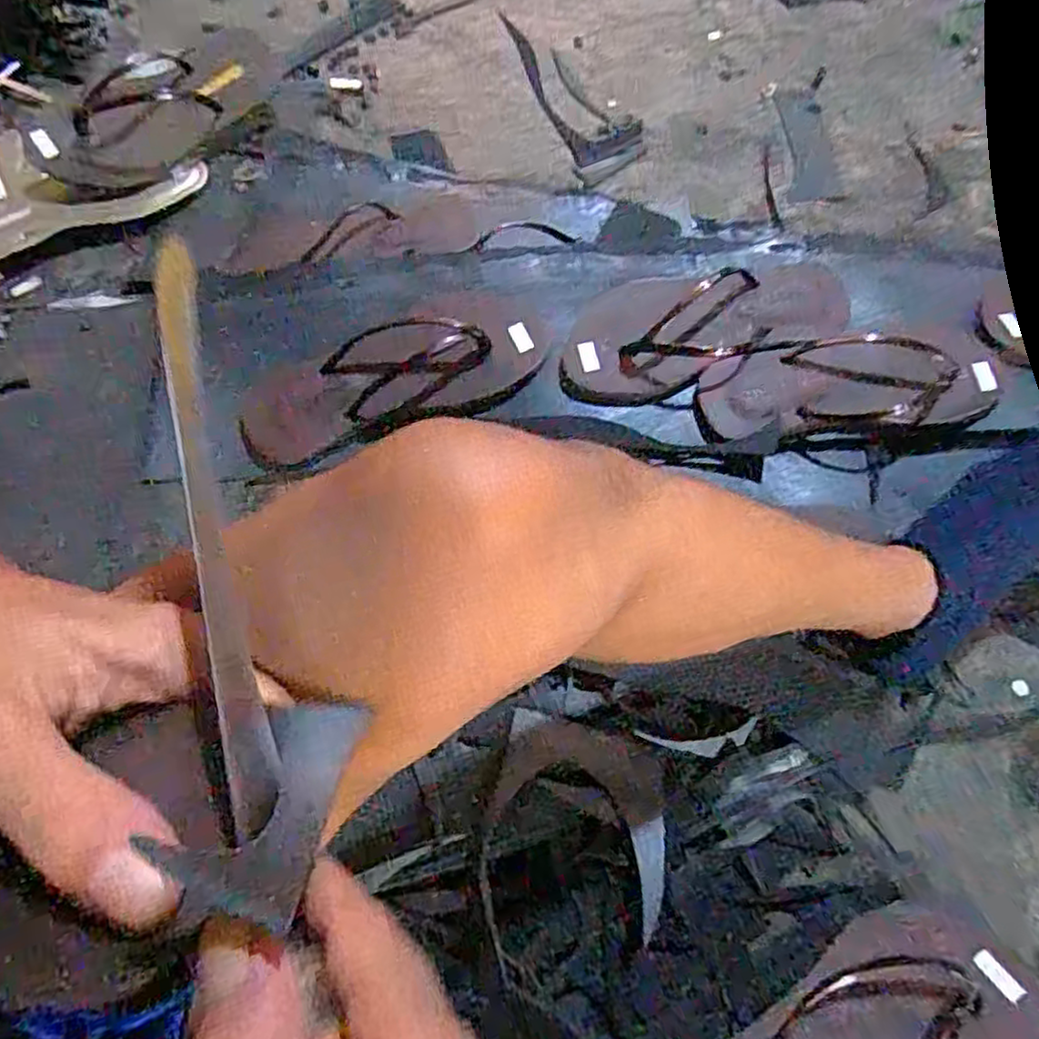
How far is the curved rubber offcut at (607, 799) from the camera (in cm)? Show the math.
Opposite edges: (518, 708), (518, 974)
True size ≈ 16.6 cm
Size in pixels = 974 - 708 = 266 px
Focal length ≈ 720 px
Depth = focal length * true size / size in pixels = 720 * 16.6 / 266 = 44.9 cm
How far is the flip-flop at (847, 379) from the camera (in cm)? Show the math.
Opposite edges: (695, 398), (997, 372)
True size ≈ 23.5 cm
Size in pixels = sqrt((997 - 695)^2 + (398 - 372)^2) = 303 px
Depth = focal length * true size / size in pixels = 720 * 23.5 / 303 = 55.8 cm
